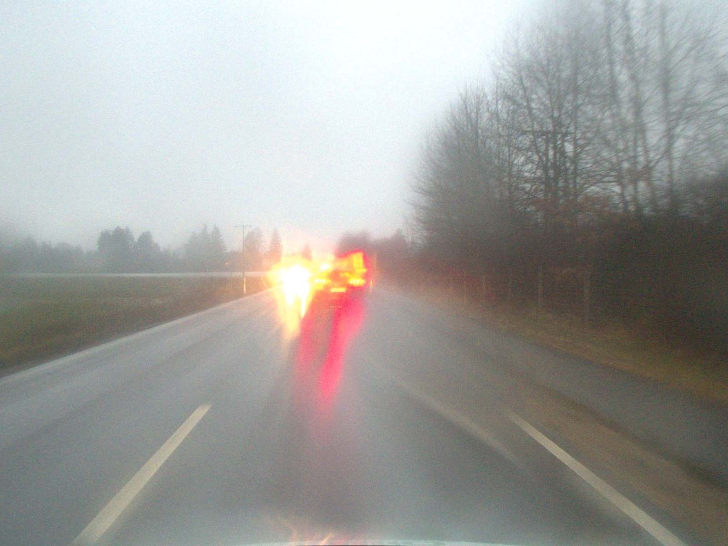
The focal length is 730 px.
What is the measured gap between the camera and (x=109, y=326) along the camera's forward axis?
71.6ft

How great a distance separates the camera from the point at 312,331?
76.4 feet

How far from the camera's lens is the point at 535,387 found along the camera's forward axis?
10748 mm

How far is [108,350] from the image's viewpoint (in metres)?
15.3

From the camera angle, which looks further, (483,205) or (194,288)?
(194,288)

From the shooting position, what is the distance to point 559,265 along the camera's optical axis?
24012 mm

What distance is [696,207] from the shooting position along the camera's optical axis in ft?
59.0

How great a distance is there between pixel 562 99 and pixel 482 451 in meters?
18.1

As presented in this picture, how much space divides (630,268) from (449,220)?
57.0ft

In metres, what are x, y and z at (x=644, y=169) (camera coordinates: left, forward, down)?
(-7.93, 20.89, -2.77)

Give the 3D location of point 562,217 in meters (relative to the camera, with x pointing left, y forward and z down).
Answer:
(-5.90, 21.98, -1.57)

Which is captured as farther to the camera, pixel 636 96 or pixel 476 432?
pixel 636 96

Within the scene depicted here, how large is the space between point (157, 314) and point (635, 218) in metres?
15.8

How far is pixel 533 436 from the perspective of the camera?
710 cm

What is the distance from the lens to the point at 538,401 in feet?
31.1

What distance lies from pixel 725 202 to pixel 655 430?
8.67m

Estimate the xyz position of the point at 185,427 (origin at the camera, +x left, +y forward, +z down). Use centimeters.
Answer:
(169, 690, 139)

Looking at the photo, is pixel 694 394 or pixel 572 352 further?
pixel 572 352

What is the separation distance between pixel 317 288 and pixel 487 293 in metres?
16.4

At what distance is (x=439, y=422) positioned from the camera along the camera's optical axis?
7.44 m

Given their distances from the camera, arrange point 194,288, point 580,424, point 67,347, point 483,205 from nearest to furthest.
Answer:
point 580,424 < point 67,347 < point 483,205 < point 194,288

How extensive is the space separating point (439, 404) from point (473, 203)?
30635 mm

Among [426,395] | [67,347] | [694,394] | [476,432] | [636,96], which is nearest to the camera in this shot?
[476,432]
